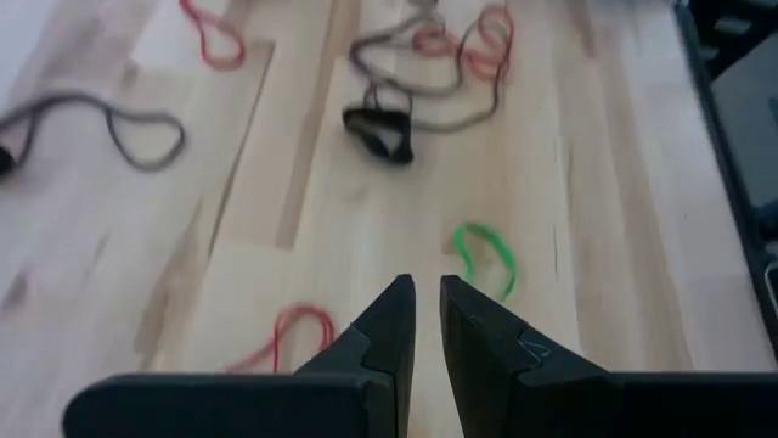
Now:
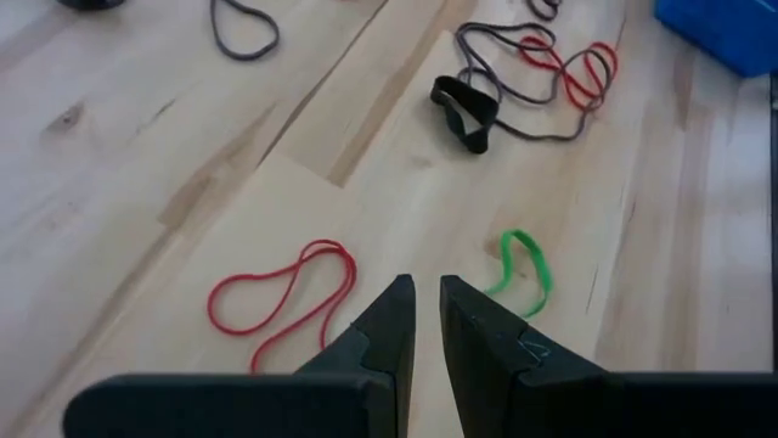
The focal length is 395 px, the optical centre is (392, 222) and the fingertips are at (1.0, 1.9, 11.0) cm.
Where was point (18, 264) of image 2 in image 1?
out of view
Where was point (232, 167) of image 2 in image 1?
[186, 273]
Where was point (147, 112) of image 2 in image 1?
[88, 254]
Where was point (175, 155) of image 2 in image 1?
[128, 283]
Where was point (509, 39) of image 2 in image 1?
[402, 41]
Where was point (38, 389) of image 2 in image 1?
out of view
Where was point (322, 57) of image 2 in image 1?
[231, 133]
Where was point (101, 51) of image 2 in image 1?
[23, 214]
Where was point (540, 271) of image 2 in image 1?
[501, 253]
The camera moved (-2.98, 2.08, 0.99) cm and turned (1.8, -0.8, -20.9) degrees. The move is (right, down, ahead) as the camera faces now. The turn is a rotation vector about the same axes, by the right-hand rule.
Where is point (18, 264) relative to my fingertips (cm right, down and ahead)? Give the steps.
Match in image 1: out of view, so can't triangulate
Depth ~ 16.0 cm
Right of the camera ~ -15.3 cm
Down from the camera ~ 1.7 cm
Offset = (right, down, depth) - fingertips = (-15.3, 1.7, 16.0) - (1.0, 1.9, 11.0) = (-16.3, -0.2, 5.0) cm
If I closed now, would that point be between the fingertips? no
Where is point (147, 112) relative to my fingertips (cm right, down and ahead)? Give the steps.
Match in image 1: (88, 254)
Lens distortion: small
With the camera's turn undone = (88, 254) rotated by (-1.8, 0.8, 20.9) degrees = (103, 157)
Shift in y = 157 - 112 = 45 px
Pixels from centre = 157 - 222 = -65 px
Depth = (focal length * move down - pixels from centre * move ahead) / shift = (395 * 2.08 - (-65) * 0.99) / 45 = (821.6 - (-64.35)) / 45 = 885.95 / 45 = 19.7 cm
Right of the camera ~ -12.4 cm
Down from the camera ~ -5.6 cm
Offset = (right, down, depth) - fingertips = (-12.4, -5.6, 19.7) - (1.0, 1.9, 11.0) = (-13.4, -7.5, 8.7) cm
If I closed now, would that point be between the fingertips? no
